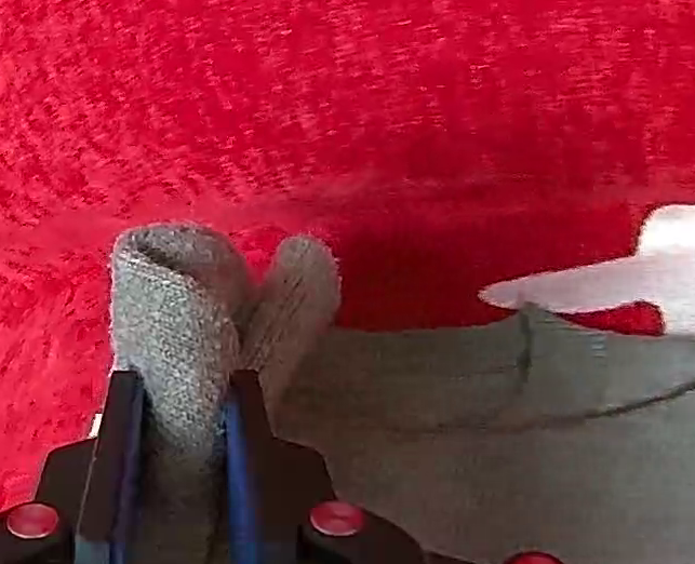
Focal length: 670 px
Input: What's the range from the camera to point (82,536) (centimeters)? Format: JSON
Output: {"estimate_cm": 7.5}
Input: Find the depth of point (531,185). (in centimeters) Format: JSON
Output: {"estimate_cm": 22.0}
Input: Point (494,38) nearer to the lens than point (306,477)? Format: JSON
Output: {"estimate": false}
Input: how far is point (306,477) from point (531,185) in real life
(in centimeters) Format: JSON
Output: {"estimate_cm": 15.5}
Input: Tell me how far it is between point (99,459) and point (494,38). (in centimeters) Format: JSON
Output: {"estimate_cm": 15.2}
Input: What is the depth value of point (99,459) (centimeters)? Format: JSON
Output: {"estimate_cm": 9.0}
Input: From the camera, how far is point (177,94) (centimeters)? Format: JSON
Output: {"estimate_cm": 21.4}
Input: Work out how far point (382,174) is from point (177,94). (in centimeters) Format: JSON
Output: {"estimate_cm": 7.5}
